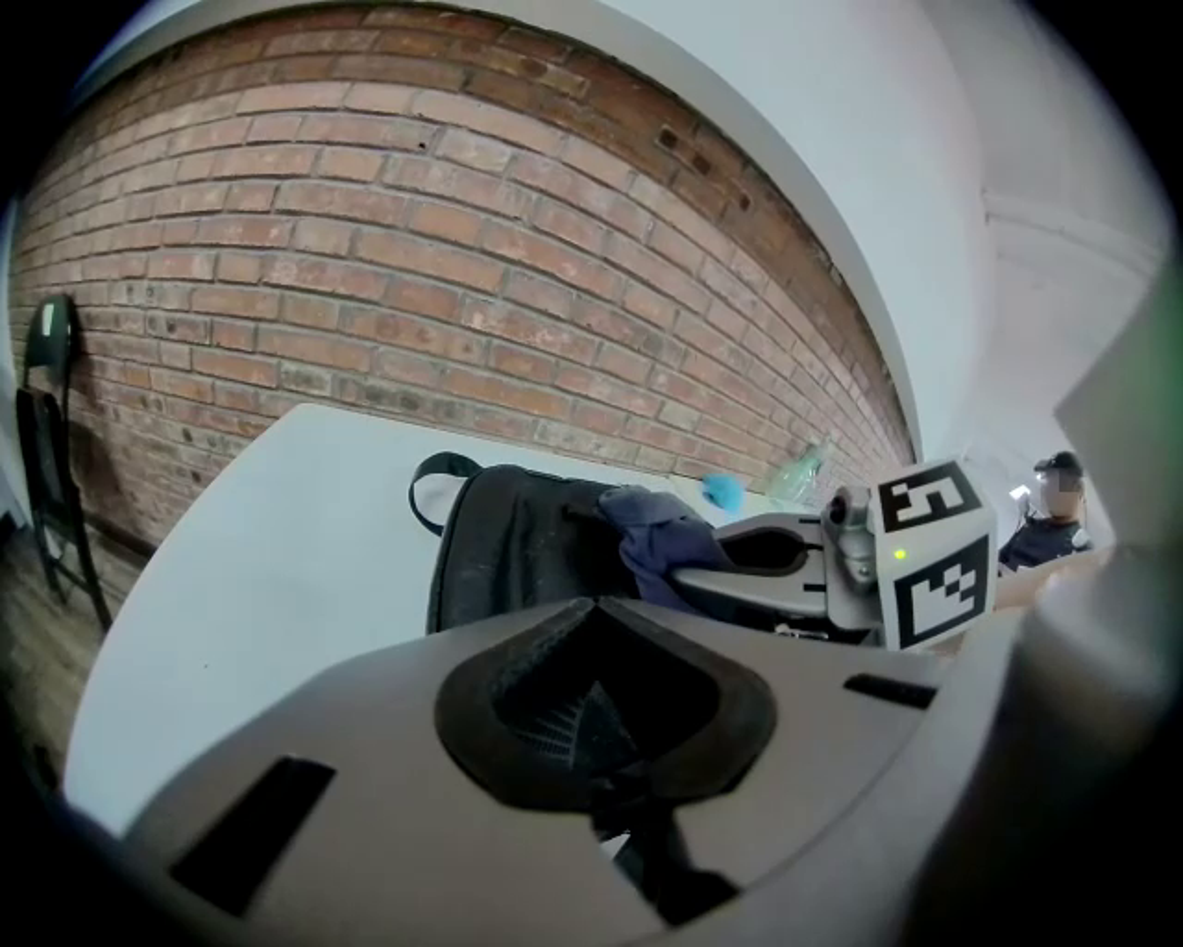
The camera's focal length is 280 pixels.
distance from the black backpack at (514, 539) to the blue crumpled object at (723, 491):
60 centimetres
